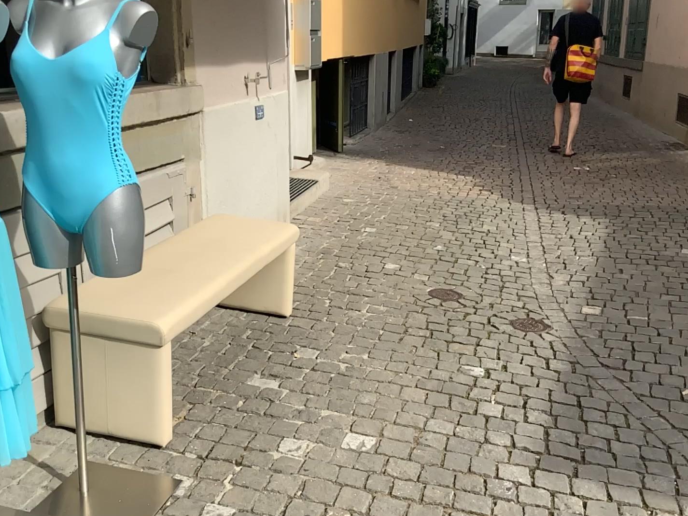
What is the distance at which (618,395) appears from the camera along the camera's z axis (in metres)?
3.25

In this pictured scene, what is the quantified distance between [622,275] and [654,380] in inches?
58.5

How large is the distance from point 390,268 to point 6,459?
297cm

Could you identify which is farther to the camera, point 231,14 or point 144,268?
point 231,14

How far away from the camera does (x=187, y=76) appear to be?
139 inches

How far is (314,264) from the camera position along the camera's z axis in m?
4.63

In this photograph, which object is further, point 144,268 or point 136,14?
point 144,268

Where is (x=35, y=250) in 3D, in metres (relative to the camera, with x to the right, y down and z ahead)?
(-0.90, -0.02, 2.23)

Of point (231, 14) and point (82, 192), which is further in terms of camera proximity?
point (231, 14)

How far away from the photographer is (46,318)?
2.58 meters

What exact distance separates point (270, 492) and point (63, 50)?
1.44m

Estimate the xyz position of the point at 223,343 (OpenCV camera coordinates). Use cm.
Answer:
(-55, 39, 347)

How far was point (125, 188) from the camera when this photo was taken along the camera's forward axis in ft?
6.56

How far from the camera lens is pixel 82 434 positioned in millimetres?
2521

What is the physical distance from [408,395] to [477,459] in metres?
0.50

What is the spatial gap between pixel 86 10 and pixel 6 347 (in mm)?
860

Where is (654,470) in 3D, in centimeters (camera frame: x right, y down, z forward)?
(108, 74, 270)

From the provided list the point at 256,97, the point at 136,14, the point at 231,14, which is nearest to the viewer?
the point at 136,14

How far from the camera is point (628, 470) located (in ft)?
8.83

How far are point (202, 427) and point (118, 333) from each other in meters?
0.50

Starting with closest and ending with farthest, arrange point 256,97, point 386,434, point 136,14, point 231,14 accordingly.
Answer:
point 136,14 → point 386,434 → point 231,14 → point 256,97

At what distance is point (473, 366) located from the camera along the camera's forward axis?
344cm

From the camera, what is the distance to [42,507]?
2.28 m
